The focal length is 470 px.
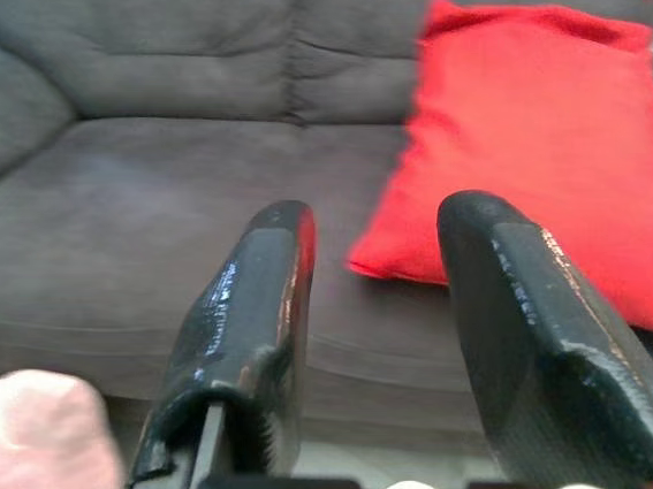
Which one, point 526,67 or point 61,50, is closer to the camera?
point 526,67

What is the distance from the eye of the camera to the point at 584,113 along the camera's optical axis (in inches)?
23.94

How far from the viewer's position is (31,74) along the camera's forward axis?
867 mm

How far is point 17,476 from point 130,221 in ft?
1.171

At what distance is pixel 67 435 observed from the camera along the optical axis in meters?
0.606

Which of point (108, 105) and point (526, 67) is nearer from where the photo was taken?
point (526, 67)

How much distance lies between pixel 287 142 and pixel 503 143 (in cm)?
40.6

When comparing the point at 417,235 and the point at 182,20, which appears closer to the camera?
the point at 417,235

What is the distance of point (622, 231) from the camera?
478mm

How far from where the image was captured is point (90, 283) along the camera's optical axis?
57.6 cm

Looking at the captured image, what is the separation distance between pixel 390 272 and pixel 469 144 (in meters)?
0.192

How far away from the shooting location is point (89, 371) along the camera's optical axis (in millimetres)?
615

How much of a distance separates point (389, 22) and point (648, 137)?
0.467 m

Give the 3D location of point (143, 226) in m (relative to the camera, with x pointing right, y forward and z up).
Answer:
(-0.251, 0.627, 0.026)

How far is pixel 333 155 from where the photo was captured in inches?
30.93

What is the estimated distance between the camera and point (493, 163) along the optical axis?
542mm

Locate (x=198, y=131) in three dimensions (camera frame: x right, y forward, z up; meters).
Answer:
(-0.236, 0.843, 0.208)

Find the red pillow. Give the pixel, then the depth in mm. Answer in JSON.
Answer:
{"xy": [544, 138], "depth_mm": 572}
